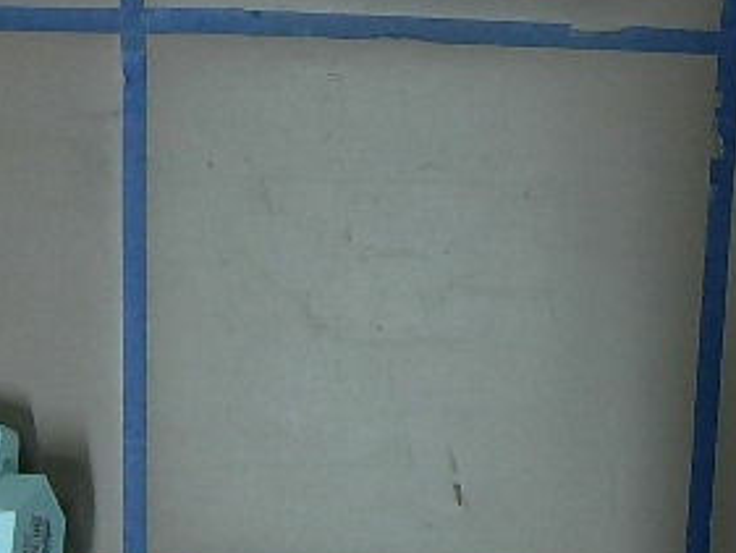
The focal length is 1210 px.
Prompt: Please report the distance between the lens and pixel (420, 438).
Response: 514 millimetres

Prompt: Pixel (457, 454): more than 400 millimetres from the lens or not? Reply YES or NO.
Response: YES

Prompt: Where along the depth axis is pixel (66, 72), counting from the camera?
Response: 509 millimetres

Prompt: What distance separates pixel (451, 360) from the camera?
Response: 505 millimetres

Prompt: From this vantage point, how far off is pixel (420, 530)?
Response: 522 millimetres

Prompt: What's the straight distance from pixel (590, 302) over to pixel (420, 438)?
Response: 92 millimetres

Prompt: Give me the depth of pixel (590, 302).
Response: 490 millimetres

